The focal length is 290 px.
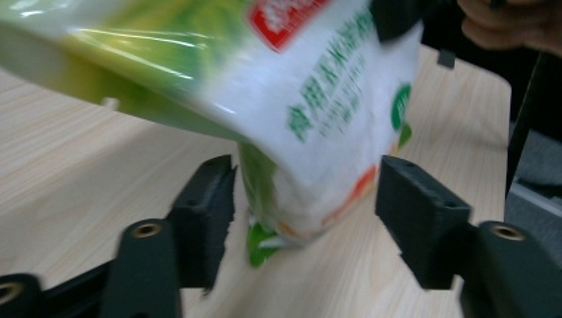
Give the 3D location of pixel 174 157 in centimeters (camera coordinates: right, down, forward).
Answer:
(-7.6, -0.2, 20.4)

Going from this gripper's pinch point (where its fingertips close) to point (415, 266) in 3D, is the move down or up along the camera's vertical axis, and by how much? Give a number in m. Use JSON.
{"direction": "down", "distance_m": 0.024}

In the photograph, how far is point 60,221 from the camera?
6.40 inches

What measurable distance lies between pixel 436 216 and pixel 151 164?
179 mm

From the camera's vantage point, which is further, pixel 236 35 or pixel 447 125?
pixel 447 125

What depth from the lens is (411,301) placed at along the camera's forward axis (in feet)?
0.540

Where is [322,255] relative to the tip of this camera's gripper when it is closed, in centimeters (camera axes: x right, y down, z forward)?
(1.6, 5.1, 6.1)

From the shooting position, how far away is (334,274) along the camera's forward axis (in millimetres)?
168

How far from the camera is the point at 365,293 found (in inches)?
6.44

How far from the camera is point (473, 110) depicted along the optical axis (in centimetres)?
30.7

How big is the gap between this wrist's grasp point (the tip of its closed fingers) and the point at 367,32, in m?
0.069

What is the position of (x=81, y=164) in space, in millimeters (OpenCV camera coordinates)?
(-132, 4, 188)

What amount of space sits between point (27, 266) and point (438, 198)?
0.622 feet

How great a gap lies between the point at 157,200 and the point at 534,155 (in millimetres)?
1595

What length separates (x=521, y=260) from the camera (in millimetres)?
57

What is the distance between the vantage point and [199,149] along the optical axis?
0.213 meters

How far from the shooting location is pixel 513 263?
5.7 cm

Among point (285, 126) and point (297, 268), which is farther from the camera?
point (297, 268)

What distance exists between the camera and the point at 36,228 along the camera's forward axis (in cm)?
15.8

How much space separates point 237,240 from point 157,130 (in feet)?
0.354

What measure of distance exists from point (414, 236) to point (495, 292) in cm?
2.7

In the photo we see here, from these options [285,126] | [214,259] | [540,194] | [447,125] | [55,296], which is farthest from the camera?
[540,194]

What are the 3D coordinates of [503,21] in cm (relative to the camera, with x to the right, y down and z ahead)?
(12.6, -7.8, 16.2)

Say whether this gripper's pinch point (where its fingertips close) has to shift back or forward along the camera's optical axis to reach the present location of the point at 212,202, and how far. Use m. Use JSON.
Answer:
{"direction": "back", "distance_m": 0.041}

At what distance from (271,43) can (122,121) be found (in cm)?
17.1

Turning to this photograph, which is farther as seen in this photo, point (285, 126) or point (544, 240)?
point (544, 240)

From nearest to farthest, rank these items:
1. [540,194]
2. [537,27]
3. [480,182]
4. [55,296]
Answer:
[55,296] < [537,27] < [480,182] < [540,194]
